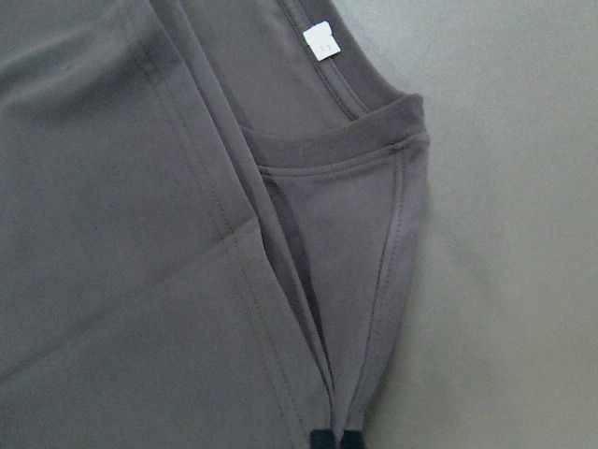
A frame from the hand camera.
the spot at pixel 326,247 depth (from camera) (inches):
7.7
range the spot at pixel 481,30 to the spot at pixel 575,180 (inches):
3.3
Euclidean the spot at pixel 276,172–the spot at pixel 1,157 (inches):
6.1
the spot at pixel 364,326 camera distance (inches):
7.1
